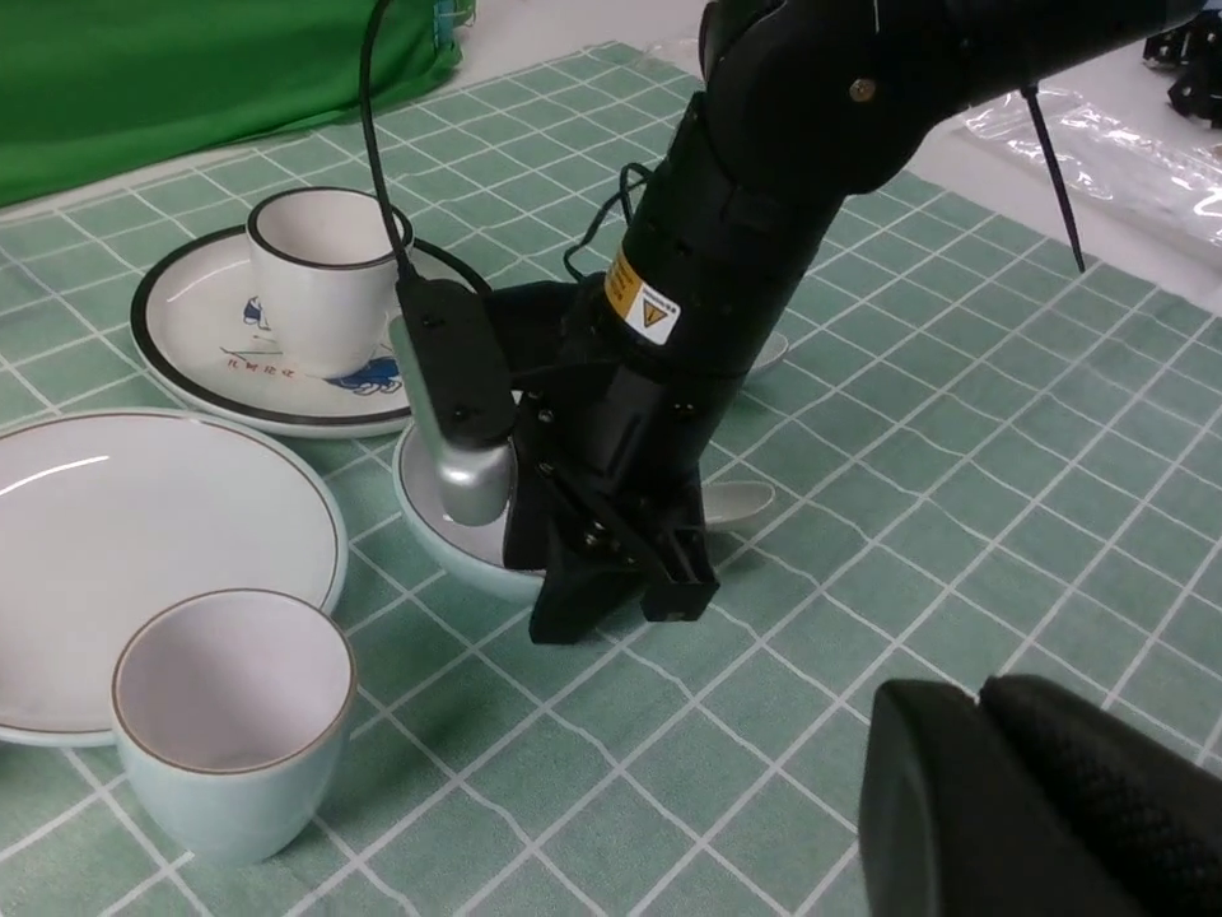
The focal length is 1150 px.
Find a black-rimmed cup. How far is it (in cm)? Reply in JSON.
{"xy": [323, 288], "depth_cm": 52.7}
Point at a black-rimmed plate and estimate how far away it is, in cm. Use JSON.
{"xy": [196, 331], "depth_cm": 59.7}
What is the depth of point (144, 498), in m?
0.501
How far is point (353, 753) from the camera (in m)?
0.424
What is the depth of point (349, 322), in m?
0.550
